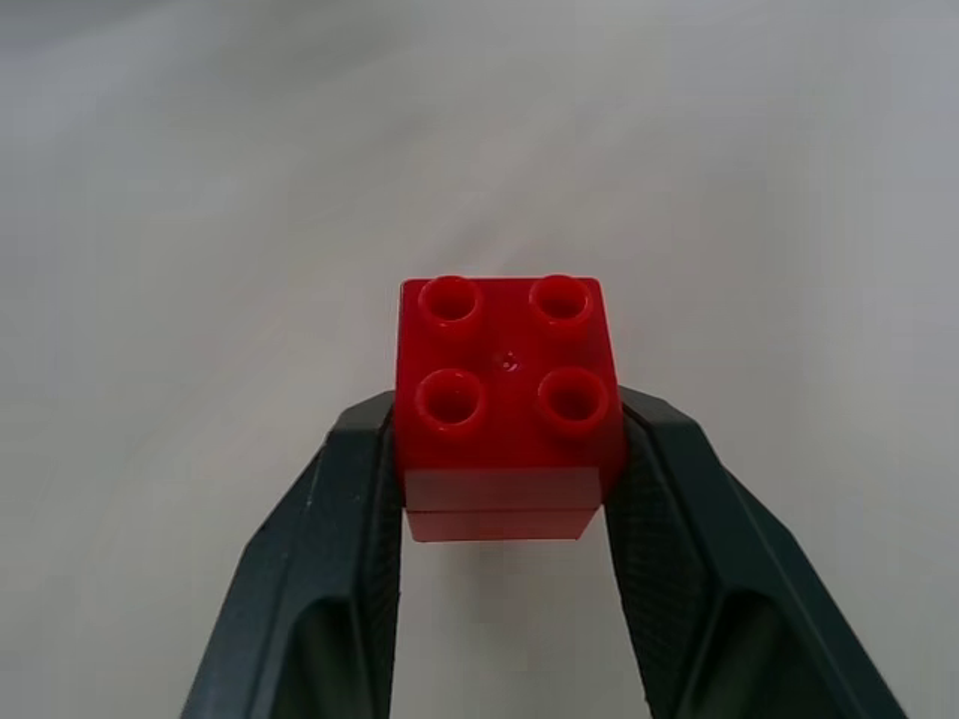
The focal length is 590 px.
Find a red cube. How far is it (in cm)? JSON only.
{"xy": [507, 412], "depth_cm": 7.8}
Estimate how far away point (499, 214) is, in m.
0.165
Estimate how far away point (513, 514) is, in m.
0.089
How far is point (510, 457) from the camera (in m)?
0.075
